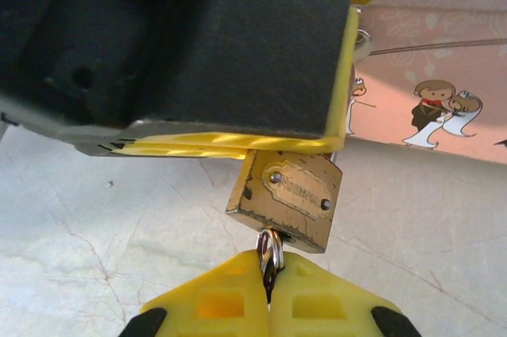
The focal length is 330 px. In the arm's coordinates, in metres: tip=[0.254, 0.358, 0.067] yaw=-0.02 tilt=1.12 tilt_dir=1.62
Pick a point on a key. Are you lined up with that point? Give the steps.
Key: pixel (267, 248)
Going straight down, the gripper lands at: (268, 273)
Error right in the picture ≈ 0.001 m
Error up in the picture ≈ 0.004 m
Picture right, in the arm's axes = (cos(yaw), sin(yaw)) = (cos(-0.02), sin(-0.02)) = (1.000, -0.020)
Picture up, in the arm's axes = (-sin(yaw), cos(yaw)) = (0.020, 1.000)
Move = error right × picture right + error up × picture up = 0.001 × (1.000, -0.020) + 0.004 × (0.020, 1.000) = (0.001, 0.004) m
New position = tip + move = (0.254, 0.358) + (0.001, 0.004) = (0.255, 0.362) m
Length of the move = √(0.001² + 0.004²) = 0.004 m
Lined up (within 0.02 m)? 0.004 < 0.02, so yes
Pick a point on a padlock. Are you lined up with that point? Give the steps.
Padlock: pixel (288, 198)
Going straight down, the gripper lands at: (268, 273)
Error right in the picture ≈ 0.008 m
Error up in the picture ≈ 0.014 m
Picture right, in the arm's axes = (cos(yaw), sin(yaw)) = (cos(-0.02), sin(-0.02)) = (1.000, -0.020)
Picture up, in the arm's axes = (-sin(yaw), cos(yaw)) = (0.020, 1.000)
Move = error right × picture right + error up × picture up = 0.008 × (1.000, -0.020) + 0.014 × (0.020, 1.000) = (0.008, 0.014) m
New position = tip + move = (0.254, 0.358) + (0.008, 0.014) = (0.262, 0.372) m
Length of the move = √(0.008² + 0.014²) = 0.016 m
Lined up (within 0.02 m)? 0.016 < 0.02, so yes
